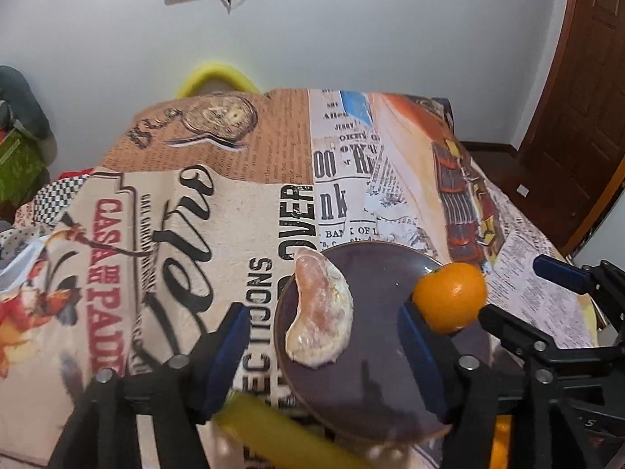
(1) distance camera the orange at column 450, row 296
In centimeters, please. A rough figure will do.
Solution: Estimated at 19 centimeters.
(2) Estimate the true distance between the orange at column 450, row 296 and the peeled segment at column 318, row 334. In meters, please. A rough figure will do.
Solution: Just about 0.10 meters.
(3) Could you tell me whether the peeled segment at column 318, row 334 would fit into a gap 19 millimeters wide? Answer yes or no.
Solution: no
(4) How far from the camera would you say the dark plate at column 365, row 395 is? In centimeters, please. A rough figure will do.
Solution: Looks like 19 centimeters.
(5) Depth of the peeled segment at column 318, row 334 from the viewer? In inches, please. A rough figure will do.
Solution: Estimated at 8 inches.
